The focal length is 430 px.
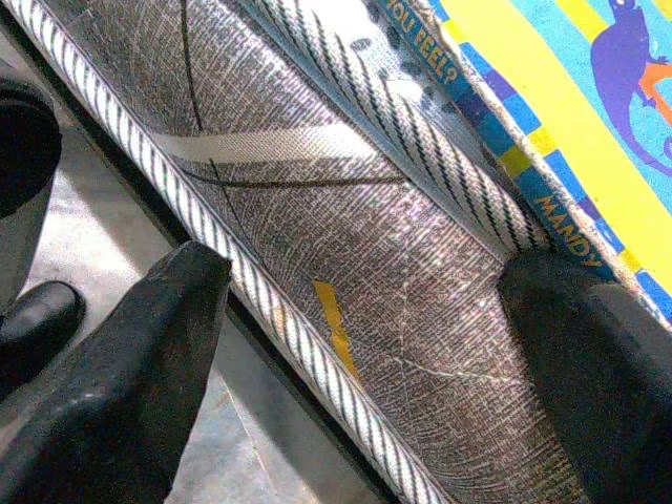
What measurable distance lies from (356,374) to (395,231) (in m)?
0.05

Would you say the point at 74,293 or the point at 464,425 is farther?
the point at 74,293

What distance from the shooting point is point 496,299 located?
0.328 feet

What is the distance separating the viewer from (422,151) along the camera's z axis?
90mm

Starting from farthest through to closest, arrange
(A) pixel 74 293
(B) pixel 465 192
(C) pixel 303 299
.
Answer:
1. (A) pixel 74 293
2. (C) pixel 303 299
3. (B) pixel 465 192

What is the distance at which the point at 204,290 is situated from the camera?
0.268ft

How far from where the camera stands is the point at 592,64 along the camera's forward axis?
115 mm

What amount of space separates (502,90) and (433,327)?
5.5 cm

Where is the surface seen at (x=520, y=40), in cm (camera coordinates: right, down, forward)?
(4.4, -5.0, 10.2)

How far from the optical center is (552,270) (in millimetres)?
84

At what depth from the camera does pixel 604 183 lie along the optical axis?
0.328ft

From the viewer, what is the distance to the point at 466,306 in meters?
0.10

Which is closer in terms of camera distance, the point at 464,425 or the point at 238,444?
the point at 464,425

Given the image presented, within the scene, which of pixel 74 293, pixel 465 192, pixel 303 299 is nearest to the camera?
pixel 465 192

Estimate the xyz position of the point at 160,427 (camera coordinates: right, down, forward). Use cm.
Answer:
(-2.7, 2.7, 6.5)

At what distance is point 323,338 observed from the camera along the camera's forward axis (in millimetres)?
128

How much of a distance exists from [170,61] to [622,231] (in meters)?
0.12

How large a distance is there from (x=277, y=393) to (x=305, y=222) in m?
0.48

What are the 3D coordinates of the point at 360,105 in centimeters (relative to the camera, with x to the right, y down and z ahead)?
(0.5, -3.1, 9.1)

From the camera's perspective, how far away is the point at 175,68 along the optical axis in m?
0.11

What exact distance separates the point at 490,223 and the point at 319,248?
4.2 centimetres

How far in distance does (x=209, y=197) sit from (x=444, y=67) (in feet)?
0.25
